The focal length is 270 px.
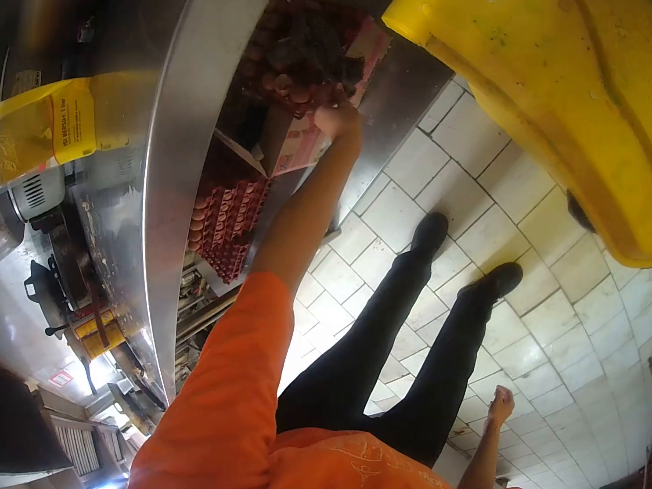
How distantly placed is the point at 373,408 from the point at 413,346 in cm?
61.0

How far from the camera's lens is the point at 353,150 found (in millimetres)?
377

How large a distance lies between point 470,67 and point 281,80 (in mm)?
436

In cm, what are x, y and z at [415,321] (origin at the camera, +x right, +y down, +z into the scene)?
(38.0, 32.7, 107.9)

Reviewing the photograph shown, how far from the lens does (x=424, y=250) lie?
2.962ft

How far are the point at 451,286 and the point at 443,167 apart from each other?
1.453 feet

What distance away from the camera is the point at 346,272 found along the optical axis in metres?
1.169

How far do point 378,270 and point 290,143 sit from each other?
649mm

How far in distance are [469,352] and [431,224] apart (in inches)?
18.57

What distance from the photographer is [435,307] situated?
3.282 feet

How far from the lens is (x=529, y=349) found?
824mm

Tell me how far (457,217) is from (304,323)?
0.990 metres

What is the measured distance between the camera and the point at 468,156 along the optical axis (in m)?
0.738

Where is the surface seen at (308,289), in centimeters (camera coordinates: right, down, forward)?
(-8.9, 22.5, 135.7)

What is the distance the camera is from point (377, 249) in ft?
3.452

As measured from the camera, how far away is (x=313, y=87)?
0.469 meters

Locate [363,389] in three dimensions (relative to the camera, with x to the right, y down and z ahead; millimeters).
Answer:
(77, 299, 498)

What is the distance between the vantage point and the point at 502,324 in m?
0.866
